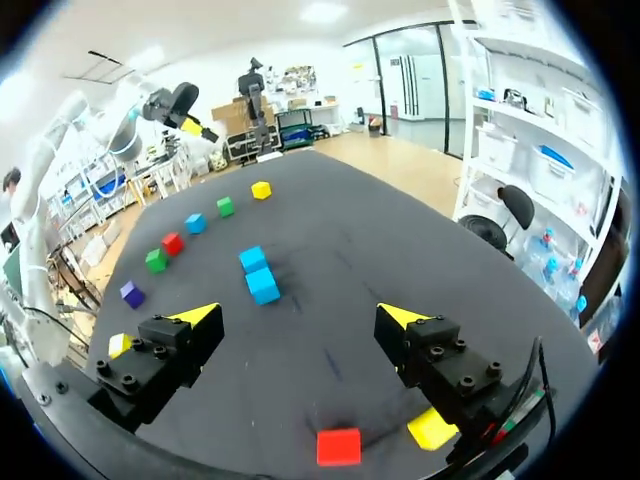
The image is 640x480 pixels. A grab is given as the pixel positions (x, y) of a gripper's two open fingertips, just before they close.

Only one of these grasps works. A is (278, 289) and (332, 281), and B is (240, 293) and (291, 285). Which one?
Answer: B

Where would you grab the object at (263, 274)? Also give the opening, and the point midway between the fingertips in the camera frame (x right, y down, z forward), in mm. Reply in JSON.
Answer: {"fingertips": [[245, 298], [284, 283]], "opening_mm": 52, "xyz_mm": [-51, 71, 250]}

